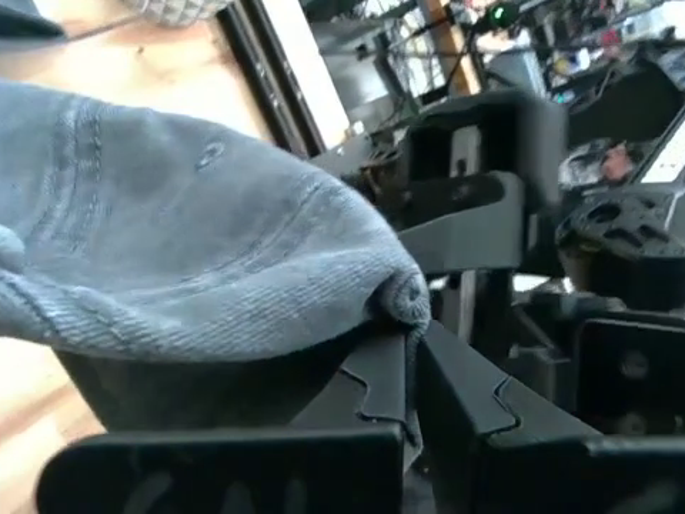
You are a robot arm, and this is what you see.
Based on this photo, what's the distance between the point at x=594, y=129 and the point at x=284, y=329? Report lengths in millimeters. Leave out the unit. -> 433
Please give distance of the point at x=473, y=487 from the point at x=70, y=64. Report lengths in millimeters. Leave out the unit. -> 438
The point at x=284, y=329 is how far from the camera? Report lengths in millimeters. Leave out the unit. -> 97
